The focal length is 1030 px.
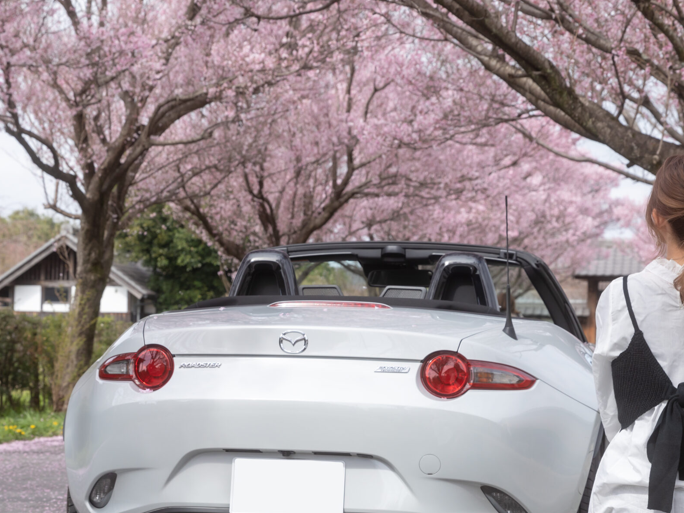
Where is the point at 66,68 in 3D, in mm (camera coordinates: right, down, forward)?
(-4163, -2840, 15762)

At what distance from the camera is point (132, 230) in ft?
131

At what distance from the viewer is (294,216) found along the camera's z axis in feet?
83.8

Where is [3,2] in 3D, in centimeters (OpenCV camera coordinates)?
(-476, -357, 1468)

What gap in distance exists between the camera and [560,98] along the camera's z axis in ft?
24.5

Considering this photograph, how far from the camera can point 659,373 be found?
232cm

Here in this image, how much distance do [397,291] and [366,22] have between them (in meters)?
10.8

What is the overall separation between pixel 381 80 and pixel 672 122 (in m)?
12.3

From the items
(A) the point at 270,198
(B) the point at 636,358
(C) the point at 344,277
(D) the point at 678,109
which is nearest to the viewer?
(B) the point at 636,358

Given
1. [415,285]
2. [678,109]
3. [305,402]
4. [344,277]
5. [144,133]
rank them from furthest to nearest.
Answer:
[144,133]
[678,109]
[344,277]
[415,285]
[305,402]

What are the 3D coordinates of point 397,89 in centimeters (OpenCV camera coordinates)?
(123, -369, 2276)

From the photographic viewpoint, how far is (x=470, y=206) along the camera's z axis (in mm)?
28429

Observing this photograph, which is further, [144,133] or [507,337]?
[144,133]

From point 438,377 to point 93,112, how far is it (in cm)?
1541

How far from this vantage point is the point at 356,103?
23.9 m

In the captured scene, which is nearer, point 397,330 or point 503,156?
point 397,330

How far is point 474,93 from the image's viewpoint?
1321cm

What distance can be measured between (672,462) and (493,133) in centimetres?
2235

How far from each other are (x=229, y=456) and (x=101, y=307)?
5063 cm

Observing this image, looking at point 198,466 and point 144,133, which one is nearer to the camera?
point 198,466

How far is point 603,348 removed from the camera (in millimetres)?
2373

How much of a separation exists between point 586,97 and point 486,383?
15.6 ft

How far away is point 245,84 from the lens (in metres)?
16.3
